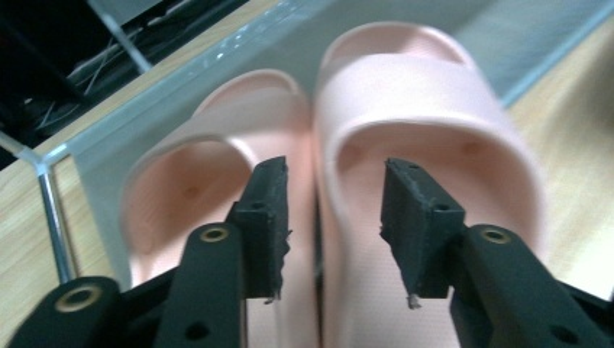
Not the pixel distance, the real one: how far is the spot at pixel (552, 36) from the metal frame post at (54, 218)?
40.2cm.

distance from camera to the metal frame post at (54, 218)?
24.8cm.

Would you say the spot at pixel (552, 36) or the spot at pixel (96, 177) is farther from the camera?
The spot at pixel (96, 177).

